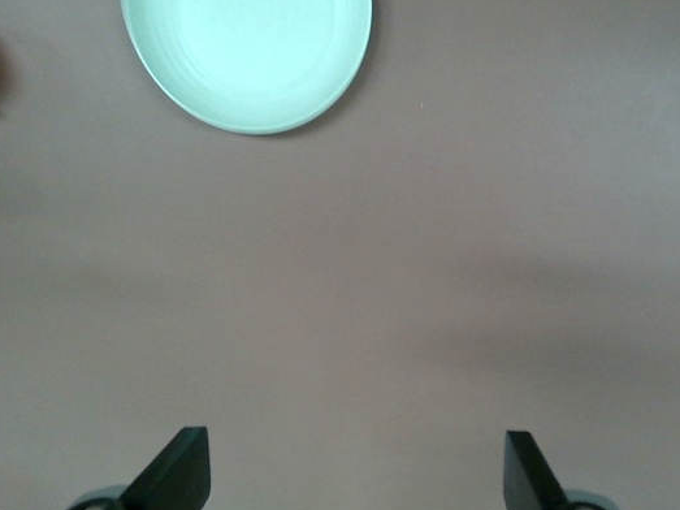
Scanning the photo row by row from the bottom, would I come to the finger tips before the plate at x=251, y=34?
yes
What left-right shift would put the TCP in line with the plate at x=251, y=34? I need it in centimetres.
left 12.4
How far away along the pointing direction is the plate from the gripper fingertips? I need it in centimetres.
35.0
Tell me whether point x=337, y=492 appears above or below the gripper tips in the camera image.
below
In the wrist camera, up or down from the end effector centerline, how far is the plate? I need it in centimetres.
up 23.7
